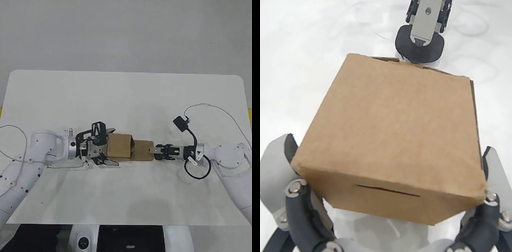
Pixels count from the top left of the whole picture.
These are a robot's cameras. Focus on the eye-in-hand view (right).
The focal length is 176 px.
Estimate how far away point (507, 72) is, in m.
0.235
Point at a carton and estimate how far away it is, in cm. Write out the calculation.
Position in the image: (394, 133)
Edges: (311, 123), (480, 155)
Size in pixels = sqrt((480 - 311)^2 + (155 - 123)^2) = 172 px
True size: about 8.3 cm
Distance = focal length * true size / size in pixels = 176 * 8.3 / 172 = 8.5 cm
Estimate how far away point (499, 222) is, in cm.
7.6
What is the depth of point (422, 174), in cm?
7.5
